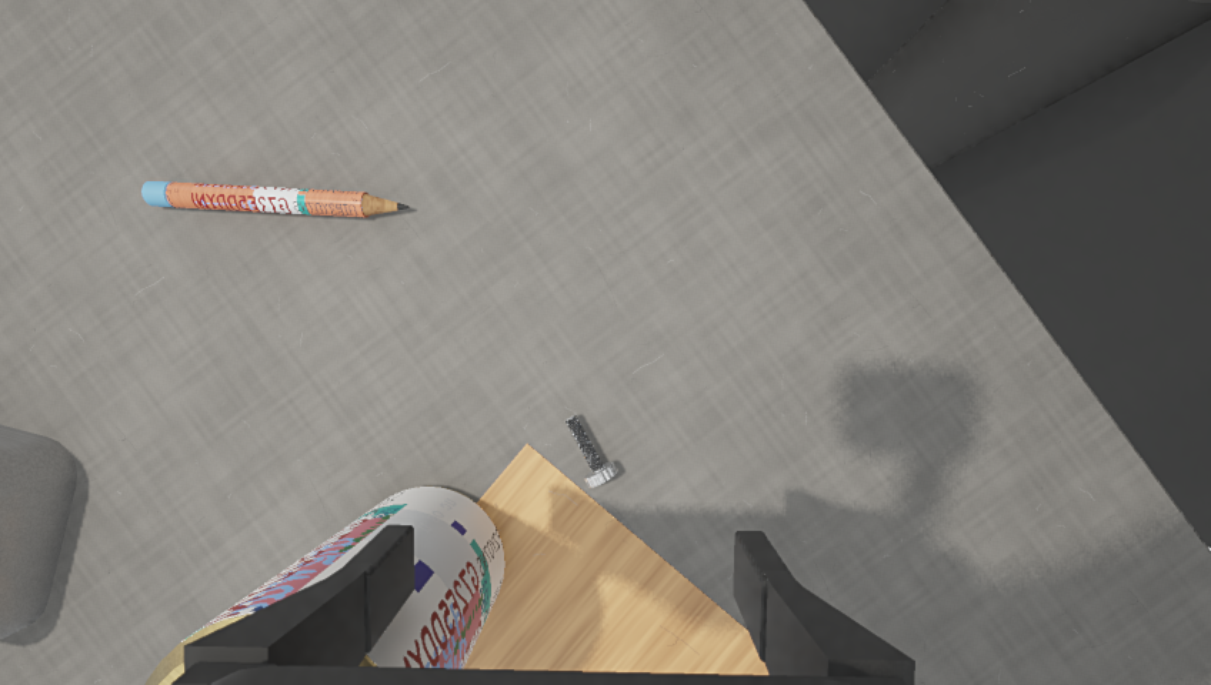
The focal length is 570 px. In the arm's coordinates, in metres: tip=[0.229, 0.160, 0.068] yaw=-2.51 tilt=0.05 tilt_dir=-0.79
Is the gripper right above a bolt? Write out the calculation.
Bolt: pixel (590, 455)
Going straight down, the gripper lands at: (589, 481)
Offset right in the image: about 0.000 m
Offset up in the image: about 0.010 m
Image right, in the arm's axes = (cos(yaw), sin(yaw)) = (cos(-2.51), sin(-2.51)) = (-0.807, -0.590)
Image up, in the arm's axes = (-sin(yaw), cos(yaw)) = (0.590, -0.807)
Move = offset right * image right + offset up * image up = 0.000 * (-0.807, -0.590) + 0.010 * (0.590, -0.807) = (0.006, -0.008) m
New position = tip + move = (0.229, 0.160) + (0.006, -0.008) = (0.235, 0.152) m
Distance to move = sqrt(0.006^2 + (-0.008)^2) = 0.010 m
Lined up (within 0.02 m)? 0.010 < 0.02, so yes
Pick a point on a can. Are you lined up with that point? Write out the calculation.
Can: pixel (439, 598)
Going straight down, the gripper lands at: (589, 481)
Offset right in the image: about -0.043 m
Offset up in the image: about -0.020 m
Image right, in the arm's axes = (cos(yaw), sin(yaw)) = (cos(-2.51), sin(-2.51)) = (-0.807, -0.590)
Image up, in the arm's axes = (-sin(yaw), cos(yaw)) = (0.590, -0.807)
Move = offset right * image right + offset up * image up = -0.043 * (-0.807, -0.590) + (-0.020) * (0.590, -0.807) = (0.023, 0.042) m
New position = tip + move = (0.229, 0.160) + (0.023, 0.042) = (0.252, 0.202) m
Distance to move = sqrt(0.023^2 + 0.042^2) = 0.048 m
Lined up (within 0.02 m)? 0.048 >= 0.02, so no
